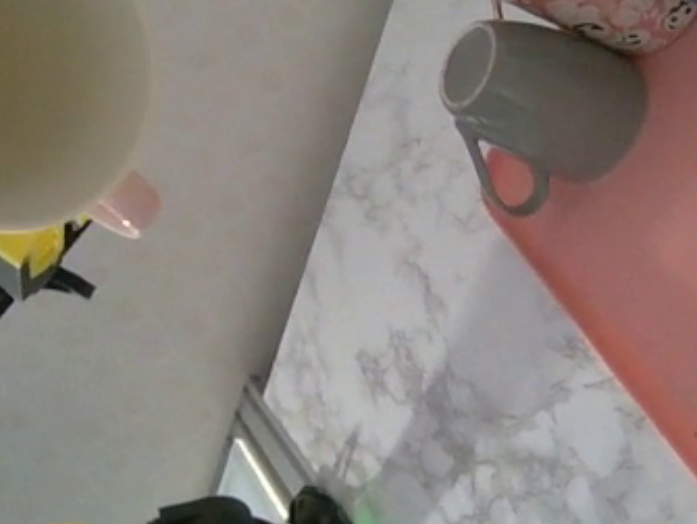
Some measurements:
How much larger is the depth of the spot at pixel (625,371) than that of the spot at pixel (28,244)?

15.5 cm.

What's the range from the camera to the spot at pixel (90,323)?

83.0 cm.

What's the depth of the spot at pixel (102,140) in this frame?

21.8 cm.

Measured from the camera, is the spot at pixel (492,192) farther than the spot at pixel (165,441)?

No.

